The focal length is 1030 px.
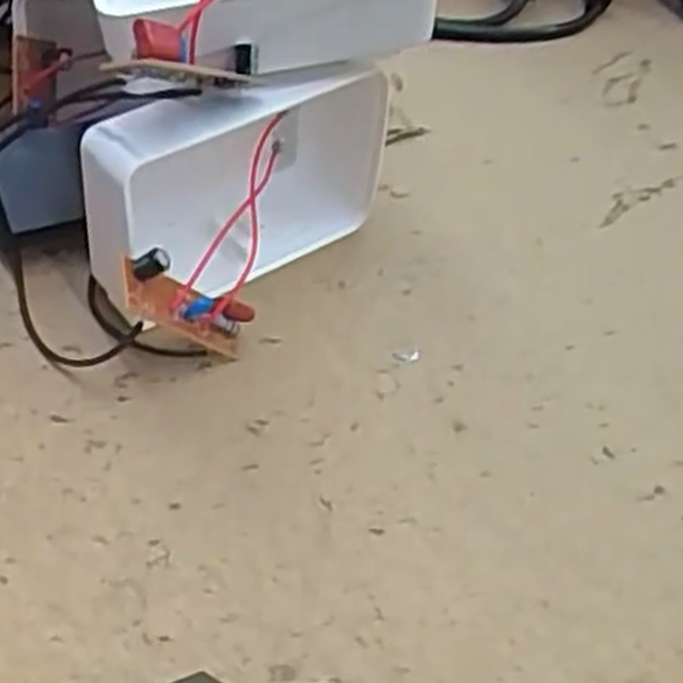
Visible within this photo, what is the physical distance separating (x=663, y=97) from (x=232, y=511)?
0.255 m

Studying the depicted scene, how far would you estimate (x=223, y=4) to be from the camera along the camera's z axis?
0.263m

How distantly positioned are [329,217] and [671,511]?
13.3cm

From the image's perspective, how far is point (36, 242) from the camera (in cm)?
30.7

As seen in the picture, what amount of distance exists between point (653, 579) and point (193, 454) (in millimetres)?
116

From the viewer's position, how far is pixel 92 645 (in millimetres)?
219

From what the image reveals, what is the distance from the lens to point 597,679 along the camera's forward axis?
0.230m

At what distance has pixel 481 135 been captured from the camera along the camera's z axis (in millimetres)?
375

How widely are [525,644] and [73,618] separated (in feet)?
0.337

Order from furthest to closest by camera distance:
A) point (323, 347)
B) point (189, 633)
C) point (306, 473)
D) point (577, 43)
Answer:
point (577, 43) → point (323, 347) → point (306, 473) → point (189, 633)

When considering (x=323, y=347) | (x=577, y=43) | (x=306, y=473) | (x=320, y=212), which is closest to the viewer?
(x=306, y=473)

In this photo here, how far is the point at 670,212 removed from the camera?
36.3 centimetres

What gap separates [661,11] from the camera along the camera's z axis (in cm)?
45.4

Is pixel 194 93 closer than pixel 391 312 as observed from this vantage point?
Yes

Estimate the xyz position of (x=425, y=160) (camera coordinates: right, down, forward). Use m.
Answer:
(0.028, -0.061, 0.365)

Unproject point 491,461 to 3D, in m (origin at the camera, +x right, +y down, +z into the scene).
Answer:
(0.039, 0.032, 0.274)

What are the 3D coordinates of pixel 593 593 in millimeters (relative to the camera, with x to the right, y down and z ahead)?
(59, 60, 246)

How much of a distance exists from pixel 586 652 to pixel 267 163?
16.5 cm

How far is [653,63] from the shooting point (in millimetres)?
429

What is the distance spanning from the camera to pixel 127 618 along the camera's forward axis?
224 millimetres

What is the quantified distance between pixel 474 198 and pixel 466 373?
0.251 feet

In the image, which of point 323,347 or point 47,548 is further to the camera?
point 323,347

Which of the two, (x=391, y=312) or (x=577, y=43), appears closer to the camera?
(x=391, y=312)
